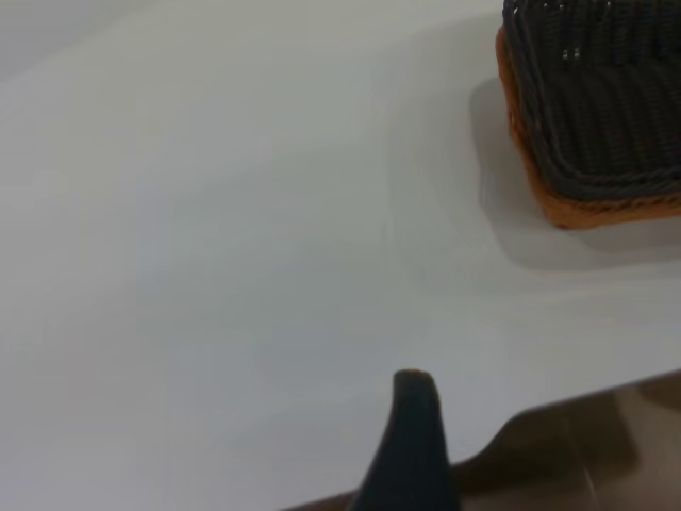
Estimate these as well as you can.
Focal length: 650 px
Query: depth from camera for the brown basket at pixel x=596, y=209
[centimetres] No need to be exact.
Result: Approx. 49 cm
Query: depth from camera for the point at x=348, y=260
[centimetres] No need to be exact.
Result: Approx. 57 cm
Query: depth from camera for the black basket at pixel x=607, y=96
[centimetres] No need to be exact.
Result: Approx. 58 cm
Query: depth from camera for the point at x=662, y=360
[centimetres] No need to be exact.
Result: Approx. 53 cm
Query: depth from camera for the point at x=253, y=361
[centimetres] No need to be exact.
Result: Approx. 54 cm
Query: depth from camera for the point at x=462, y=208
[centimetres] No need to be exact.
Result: Approx. 59 cm
